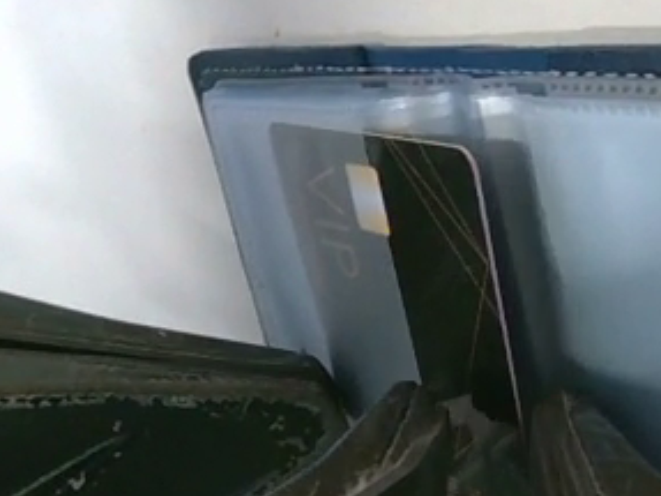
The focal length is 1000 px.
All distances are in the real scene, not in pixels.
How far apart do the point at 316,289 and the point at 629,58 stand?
0.276 feet

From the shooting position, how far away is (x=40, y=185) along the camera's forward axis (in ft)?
1.18

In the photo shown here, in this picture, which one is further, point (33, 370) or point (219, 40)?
point (219, 40)

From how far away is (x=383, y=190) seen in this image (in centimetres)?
15.4

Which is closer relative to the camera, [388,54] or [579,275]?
[579,275]

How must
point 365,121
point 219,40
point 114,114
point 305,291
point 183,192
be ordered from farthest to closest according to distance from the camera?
1. point 114,114
2. point 183,192
3. point 219,40
4. point 305,291
5. point 365,121

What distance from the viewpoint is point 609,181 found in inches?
4.65

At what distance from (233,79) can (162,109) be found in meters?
0.05

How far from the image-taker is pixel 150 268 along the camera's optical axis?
29.4 centimetres

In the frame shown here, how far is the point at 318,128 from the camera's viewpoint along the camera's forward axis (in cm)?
16.8

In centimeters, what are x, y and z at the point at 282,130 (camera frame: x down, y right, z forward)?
(-2.0, -0.8, 17.8)

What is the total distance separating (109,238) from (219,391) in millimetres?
152

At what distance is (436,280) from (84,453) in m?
0.07

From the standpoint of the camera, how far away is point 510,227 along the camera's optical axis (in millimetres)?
137

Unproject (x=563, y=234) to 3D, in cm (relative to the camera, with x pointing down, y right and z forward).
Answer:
(-0.2, 3.1, 12.8)

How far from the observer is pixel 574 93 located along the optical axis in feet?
0.40

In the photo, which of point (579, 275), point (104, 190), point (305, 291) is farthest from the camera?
point (104, 190)

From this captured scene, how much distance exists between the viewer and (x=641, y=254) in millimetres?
117

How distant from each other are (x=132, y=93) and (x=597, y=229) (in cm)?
16.7

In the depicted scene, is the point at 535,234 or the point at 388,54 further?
the point at 388,54

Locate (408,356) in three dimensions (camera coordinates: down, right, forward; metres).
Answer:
(0.018, 0.013, 0.163)

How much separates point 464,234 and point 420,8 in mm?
39

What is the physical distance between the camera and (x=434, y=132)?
0.15 metres
